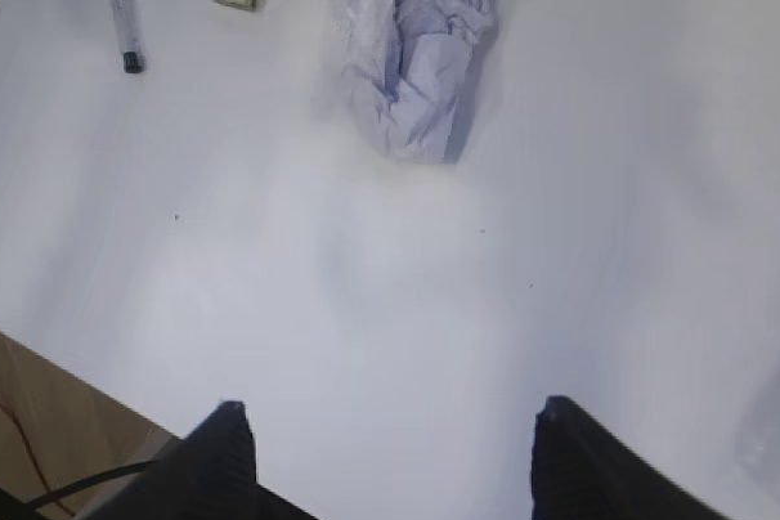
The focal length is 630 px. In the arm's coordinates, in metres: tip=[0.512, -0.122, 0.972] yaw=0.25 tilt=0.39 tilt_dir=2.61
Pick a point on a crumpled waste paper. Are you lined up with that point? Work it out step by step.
Crumpled waste paper: pixel (416, 66)
Spot straight below the gripper: (491, 282)
Error right in the image ≈ -0.030 m
Error up in the image ≈ 0.093 m
Image right, in the arm's axes = (cos(yaw), sin(yaw)) = (cos(0.25), sin(0.25)) = (0.969, 0.247)
Image up, in the arm's axes = (-sin(yaw), cos(yaw)) = (-0.247, 0.969)
Move = error right · image right + error up · image up = -0.030 · (0.969, 0.247) + 0.093 · (-0.247, 0.969) = (-0.052, 0.083) m
Goal = tip + move = (0.512, -0.122) + (-0.052, 0.083) = (0.460, -0.039) m
Distance to move = √((-0.052)² + 0.083²) = 0.098 m
Lined up (within 0.02 m)? 0.098 ≥ 0.02, so no
